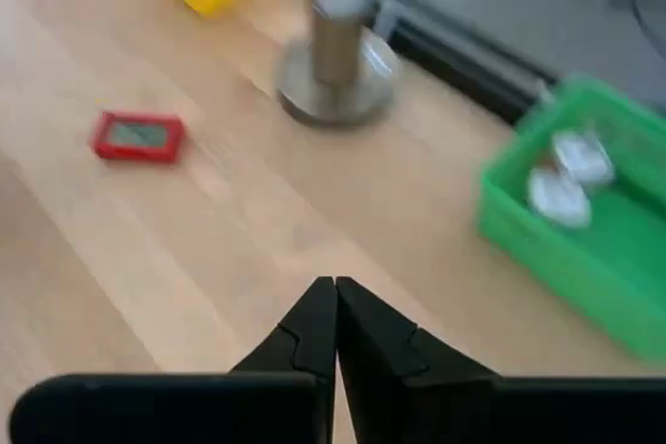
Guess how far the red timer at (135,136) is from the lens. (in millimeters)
302
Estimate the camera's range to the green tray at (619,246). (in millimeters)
255
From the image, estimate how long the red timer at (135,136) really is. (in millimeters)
66
